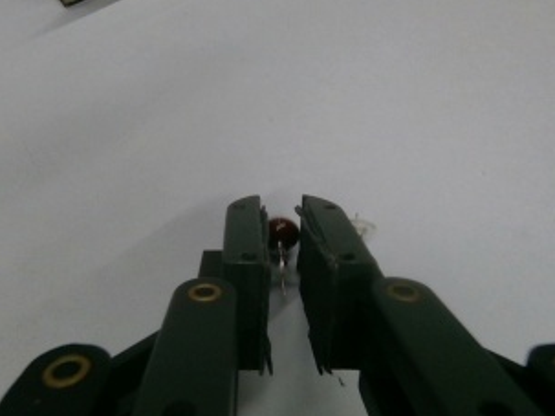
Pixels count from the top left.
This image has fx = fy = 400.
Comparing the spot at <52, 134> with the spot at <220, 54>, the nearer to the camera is the spot at <52, 134>.
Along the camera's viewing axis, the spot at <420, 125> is 0.144 m out.
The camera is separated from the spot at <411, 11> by 0.167 m.
